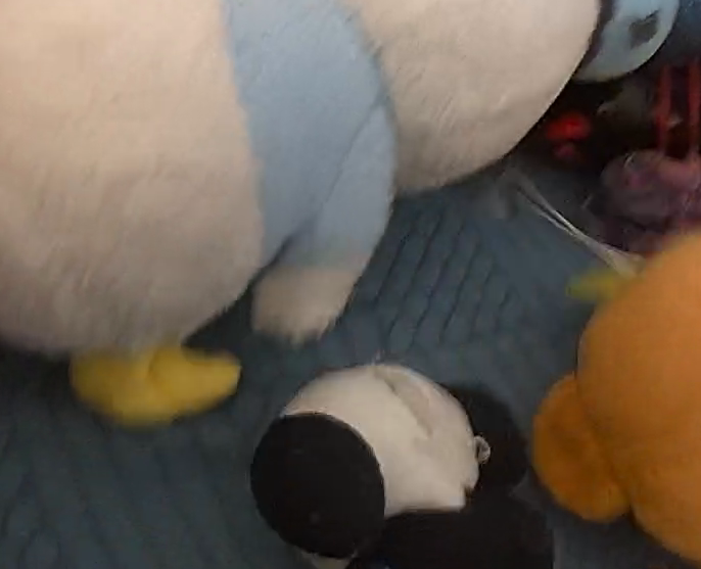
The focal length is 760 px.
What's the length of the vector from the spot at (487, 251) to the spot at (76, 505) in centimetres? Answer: About 17.1 cm.
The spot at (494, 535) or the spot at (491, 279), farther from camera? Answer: The spot at (491, 279).
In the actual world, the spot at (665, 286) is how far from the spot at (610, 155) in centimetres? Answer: About 11.1 cm.
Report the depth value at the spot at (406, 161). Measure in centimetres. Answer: About 20.8 cm.
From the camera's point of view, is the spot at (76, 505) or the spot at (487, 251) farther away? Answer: The spot at (487, 251).
